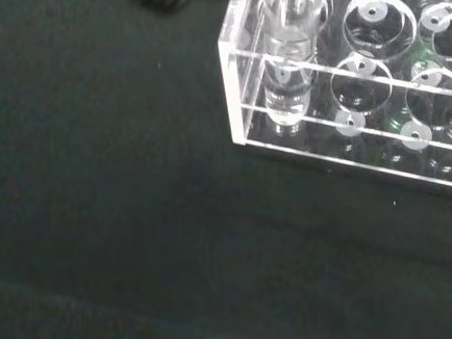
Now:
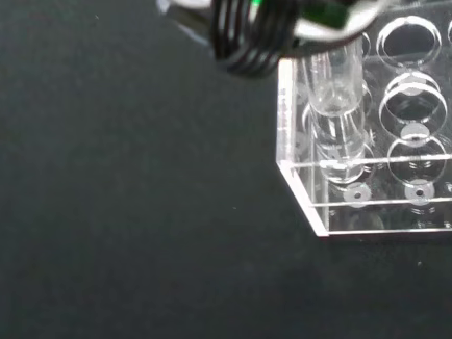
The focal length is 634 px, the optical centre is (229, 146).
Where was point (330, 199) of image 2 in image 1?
[258, 102]
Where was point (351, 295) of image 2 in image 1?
[251, 207]
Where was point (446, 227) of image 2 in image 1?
[363, 163]
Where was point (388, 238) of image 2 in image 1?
[301, 161]
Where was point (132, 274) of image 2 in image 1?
[24, 129]
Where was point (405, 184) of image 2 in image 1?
[341, 107]
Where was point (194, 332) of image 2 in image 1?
[76, 205]
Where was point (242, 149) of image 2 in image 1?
[178, 28]
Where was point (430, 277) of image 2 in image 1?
[335, 208]
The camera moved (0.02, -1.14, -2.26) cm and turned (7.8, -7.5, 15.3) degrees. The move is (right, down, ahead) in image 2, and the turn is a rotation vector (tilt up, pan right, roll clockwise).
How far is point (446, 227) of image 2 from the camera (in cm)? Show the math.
Match in image 1: (363, 163)
Lens distortion: small
With the camera's turn undone = (363, 163) rotated by (-7.8, 7.5, -15.3) degrees = (465, 202)
Parallax in y = 202 - 227 = -25 px
Pixels from centre = 202 - 146 = 56 px
Depth = (focal length · move down - pixels from centre · move ahead) / parallax = (634 · (-1.14) - 56 · (-2.26)) / (-25) = (-722.76 - (-126.56)) / (-25) = -596.2 / (-25) = 23.8 cm
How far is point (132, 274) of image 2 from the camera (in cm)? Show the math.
Match in image 1: (24, 129)
Lens distortion: small
With the camera's turn undone = (24, 129) rotated by (-7.8, 7.5, -15.3) degrees = (124, 257)
Parallax in y = 257 - 274 = -17 px
Pixels from centre = 257 - 146 = 111 px
Depth = (focal length · move down - pixels from centre · move ahead) / parallax = (634 · (-1.14) - 111 · (-2.26)) / (-17) = (-722.76 - (-250.86)) / (-17) = -471.9 / (-17) = 27.8 cm
